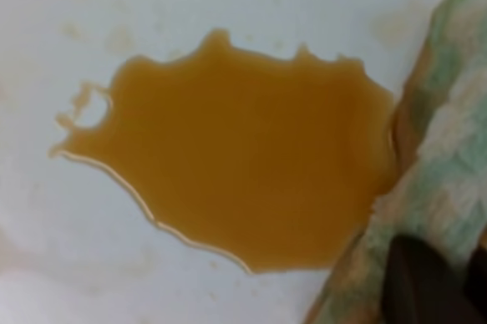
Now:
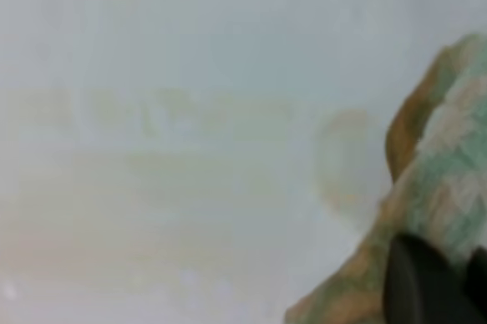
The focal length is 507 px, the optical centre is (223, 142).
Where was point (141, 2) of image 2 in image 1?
out of view
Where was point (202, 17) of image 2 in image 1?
out of view
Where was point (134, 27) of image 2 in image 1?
out of view
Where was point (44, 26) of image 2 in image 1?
out of view
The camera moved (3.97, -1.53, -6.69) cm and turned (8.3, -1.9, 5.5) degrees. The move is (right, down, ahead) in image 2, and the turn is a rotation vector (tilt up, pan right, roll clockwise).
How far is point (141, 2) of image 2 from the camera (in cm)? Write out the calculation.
In image 1: out of view, so can't triangulate
Estimated depth ≈ 20.5 cm
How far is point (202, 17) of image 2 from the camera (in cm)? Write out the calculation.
In image 1: out of view, so can't triangulate
Estimated depth ≈ 20.5 cm
